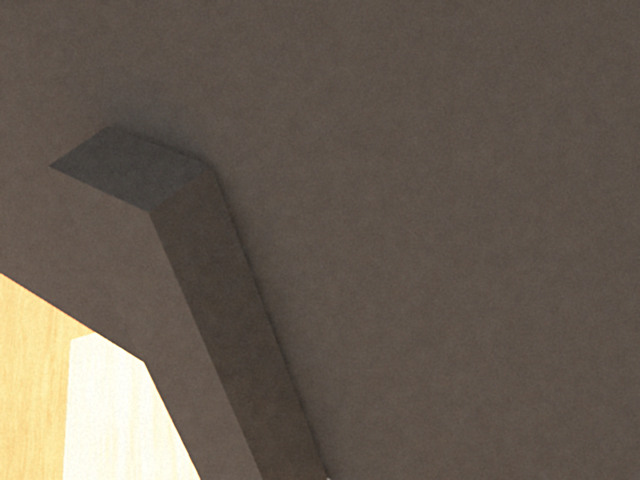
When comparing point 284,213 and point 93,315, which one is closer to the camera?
point 284,213

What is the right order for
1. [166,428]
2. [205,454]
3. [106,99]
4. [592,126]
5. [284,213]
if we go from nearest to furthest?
[592,126] < [284,213] < [106,99] < [205,454] < [166,428]

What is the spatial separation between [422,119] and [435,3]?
0.032 meters

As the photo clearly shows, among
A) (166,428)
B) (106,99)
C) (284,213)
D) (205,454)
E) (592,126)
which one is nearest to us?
(592,126)

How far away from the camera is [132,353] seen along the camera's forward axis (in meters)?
0.488

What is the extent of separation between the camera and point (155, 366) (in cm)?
38.4

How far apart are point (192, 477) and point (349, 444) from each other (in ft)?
0.824

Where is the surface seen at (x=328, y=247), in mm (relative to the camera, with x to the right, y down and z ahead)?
(2, 2, 296)

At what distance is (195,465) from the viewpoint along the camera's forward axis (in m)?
0.424

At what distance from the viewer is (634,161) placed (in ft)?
0.638

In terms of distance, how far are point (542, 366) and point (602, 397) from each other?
0.66 inches

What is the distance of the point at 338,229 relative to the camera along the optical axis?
0.286 metres

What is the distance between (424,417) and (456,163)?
0.110 metres

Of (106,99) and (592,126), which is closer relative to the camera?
(592,126)

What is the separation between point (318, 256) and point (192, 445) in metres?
0.140

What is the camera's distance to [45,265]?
50.2 centimetres

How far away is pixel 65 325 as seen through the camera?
1807mm

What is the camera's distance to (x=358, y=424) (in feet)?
1.161

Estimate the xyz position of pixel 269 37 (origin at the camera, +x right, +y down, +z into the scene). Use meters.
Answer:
(-0.012, -0.049, 0.255)

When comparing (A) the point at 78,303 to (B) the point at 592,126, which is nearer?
(B) the point at 592,126

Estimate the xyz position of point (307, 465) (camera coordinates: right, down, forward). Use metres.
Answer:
(-0.005, 0.084, 0.390)

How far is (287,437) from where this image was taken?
0.377 meters

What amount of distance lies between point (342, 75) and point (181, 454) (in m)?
0.415
